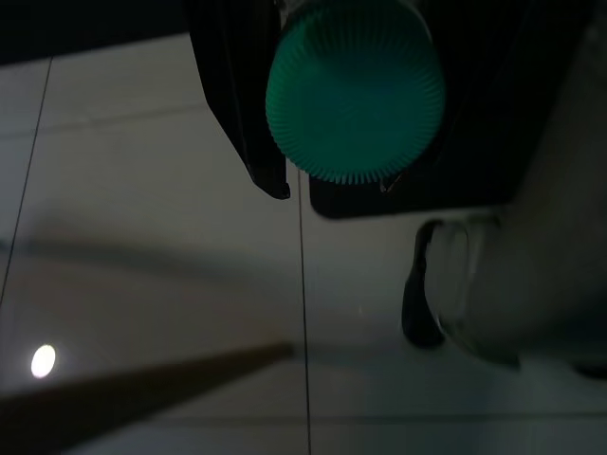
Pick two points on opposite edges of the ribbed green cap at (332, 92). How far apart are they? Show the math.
Actual size: about 3.3 cm
Opposite edges: (266, 92), (445, 92)
Apparent size = 445 - 266 = 179 px
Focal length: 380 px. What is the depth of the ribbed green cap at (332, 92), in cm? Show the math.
Distance from the camera = focal length * actual size / apparent size = 380 * 3.3 / 179 = 7.0 cm
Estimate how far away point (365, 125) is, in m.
0.073
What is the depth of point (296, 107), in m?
0.071
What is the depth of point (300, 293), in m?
0.616
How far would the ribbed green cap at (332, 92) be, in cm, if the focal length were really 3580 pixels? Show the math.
Distance from the camera = focal length * actual size / apparent size = 3580 * 3.3 / 179 = 66.0 cm
